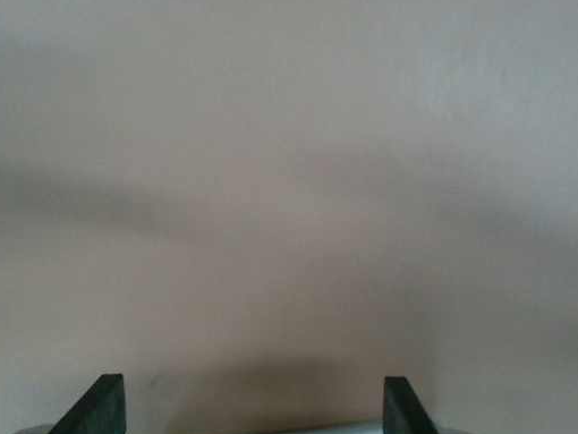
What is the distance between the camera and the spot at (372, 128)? 0.333 metres.
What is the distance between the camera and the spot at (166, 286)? 0.356 metres.
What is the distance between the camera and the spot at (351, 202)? 0.350 metres.
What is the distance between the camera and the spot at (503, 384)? 0.431 metres.
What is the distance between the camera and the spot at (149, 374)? 0.383 metres.
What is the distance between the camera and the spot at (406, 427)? 0.117 metres.
